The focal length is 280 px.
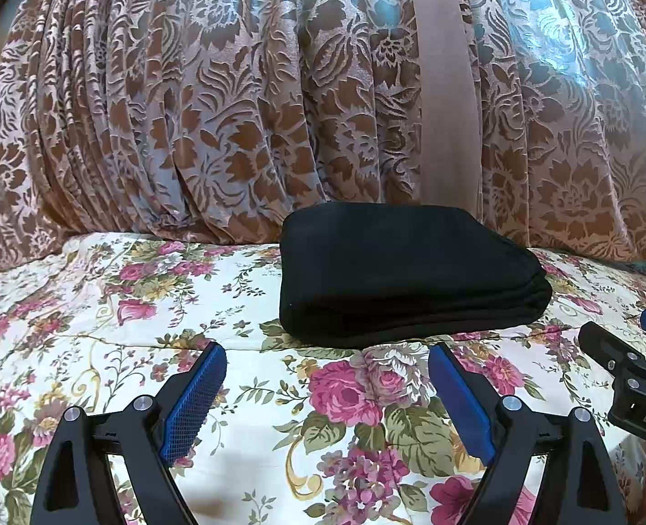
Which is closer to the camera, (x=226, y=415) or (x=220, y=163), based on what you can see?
(x=226, y=415)

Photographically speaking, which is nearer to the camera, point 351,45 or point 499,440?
point 499,440

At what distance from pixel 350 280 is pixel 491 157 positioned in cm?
39.8

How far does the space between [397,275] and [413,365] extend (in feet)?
0.246

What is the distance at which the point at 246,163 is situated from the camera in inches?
16.56

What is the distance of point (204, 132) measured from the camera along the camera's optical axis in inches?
15.10

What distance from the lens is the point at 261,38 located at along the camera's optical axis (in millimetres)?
327

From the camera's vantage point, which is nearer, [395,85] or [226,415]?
[226,415]

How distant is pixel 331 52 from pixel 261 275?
0.349 meters

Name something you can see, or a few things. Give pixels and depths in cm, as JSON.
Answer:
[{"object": "floral bedsheet", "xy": [101, 331], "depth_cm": 22.6}, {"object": "black pants", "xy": [400, 277], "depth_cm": 22.4}, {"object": "brown patterned curtain", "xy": [237, 127], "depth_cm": 38.6}]

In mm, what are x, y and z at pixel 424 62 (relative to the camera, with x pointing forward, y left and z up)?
(327, -152, 306)

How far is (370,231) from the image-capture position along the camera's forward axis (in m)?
0.307

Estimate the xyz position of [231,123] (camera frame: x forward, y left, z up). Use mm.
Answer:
(381, 142, 216)

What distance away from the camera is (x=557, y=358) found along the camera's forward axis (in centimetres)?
18.3

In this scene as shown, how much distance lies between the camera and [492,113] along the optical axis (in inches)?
14.39

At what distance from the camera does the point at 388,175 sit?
0.479 meters

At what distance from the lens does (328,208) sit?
35.7 centimetres

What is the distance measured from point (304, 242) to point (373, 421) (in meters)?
0.174
